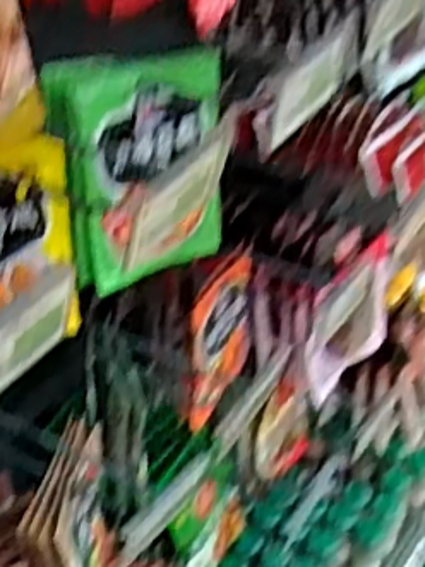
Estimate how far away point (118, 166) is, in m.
0.71
